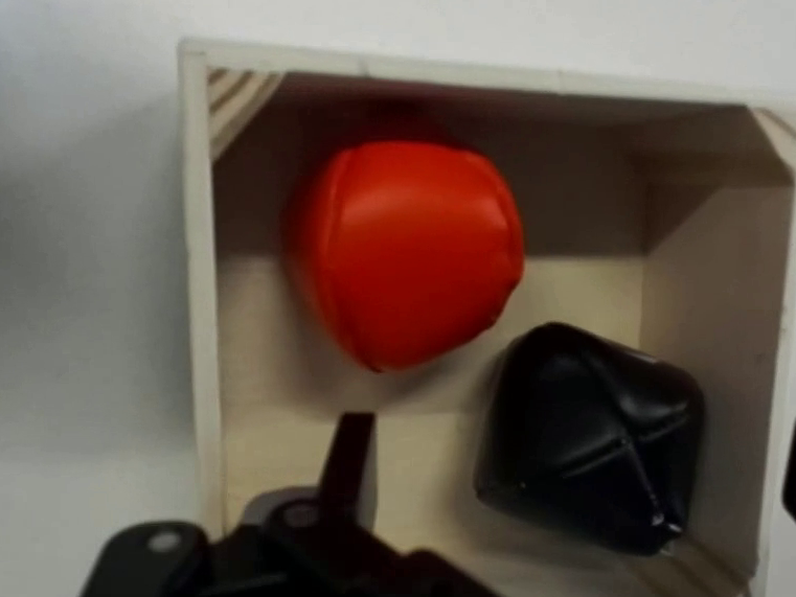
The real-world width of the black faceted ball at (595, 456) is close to 2.1 inches.
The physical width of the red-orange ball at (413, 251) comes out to 2.0 inches.
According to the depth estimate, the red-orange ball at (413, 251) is 6.4 inches from the camera.
